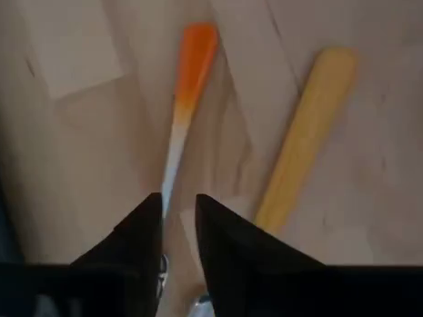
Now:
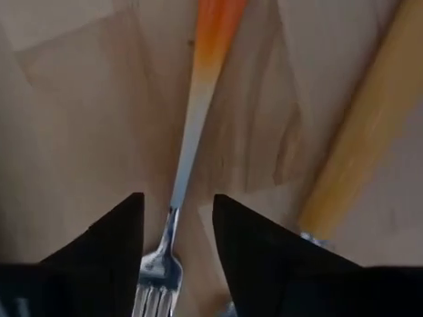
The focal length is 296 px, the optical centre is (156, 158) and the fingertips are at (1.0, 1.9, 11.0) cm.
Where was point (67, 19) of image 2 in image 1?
[92, 79]
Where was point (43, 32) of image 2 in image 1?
[75, 87]
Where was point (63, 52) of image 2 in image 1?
[88, 100]
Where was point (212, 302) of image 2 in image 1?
[192, 290]
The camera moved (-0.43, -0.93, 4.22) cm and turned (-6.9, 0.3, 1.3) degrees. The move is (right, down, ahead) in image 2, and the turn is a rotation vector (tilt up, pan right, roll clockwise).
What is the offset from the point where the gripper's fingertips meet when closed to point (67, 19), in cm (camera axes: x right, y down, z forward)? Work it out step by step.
Match in image 1: (92, 79)
Lens distortion: small
Corrected for the turn = (92, 79) rotated by (6.9, -0.3, -1.3) degrees = (85, 41)
Shift in y = 41 − 19 = 22 px
Pixels from centre = 41 − 158 = -117 px
Depth = (focal length × move down − pixels from centre × move ahead) ÷ shift = (296 × (-0.93) − (-117) × 4.22) ÷ 22 = (-275.28 − (-493.74)) ÷ 22 = 218.46 ÷ 22 = 9.9 cm
Right of the camera = (x − centre x) × depth ÷ focal length = (67 − 156) × 9.9 ÷ 296 = -3.0 cm
Down from the camera = (y − centre y) × depth ÷ focal length = (19 − 158) × 9.9 ÷ 296 = -4.6 cm
From the fingertips = (right, down, depth) − fingertips = (-3.0, -4.6, 9.9) − (1.0, 1.9, 11.0) = (-4.0, -6.5, -1.1) cm
Between the fingers? no
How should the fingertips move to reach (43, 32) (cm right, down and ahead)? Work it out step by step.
Match in image 1: (75, 87)
Lens distortion: small
Corrected for the turn = (75, 87) rotated by (6.9, -0.3, -1.3) degrees = (68, 50)
Shift in x = 68 − 43 = 25 px
Pixels from centre = 68 − 156 = -88 px
Depth = (focal length × move right − pixels from centre × move ahead) ÷ shift = (296 × (-0.43) − (-88) × 4.22) ÷ 25 = (-127.28 − (-371.36)) ÷ 25 = 244.08 ÷ 25 = 9.8 cm
Right of the camera = (x − centre x) × depth ÷ focal length = (43 − 156) × 9.8 ÷ 296 = -3.7 cm
Down from the camera = (y − centre y) × depth ÷ focal length = (32 − 158) × 9.8 ÷ 296 = -4.2 cm
From the fingertips = (right, down, depth) − fingertips = (-3.7, -4.2, 9.8) − (1.0, 1.9, 11.0) = (-4.7, -6.1, -1.2) cm
Between the fingers? no
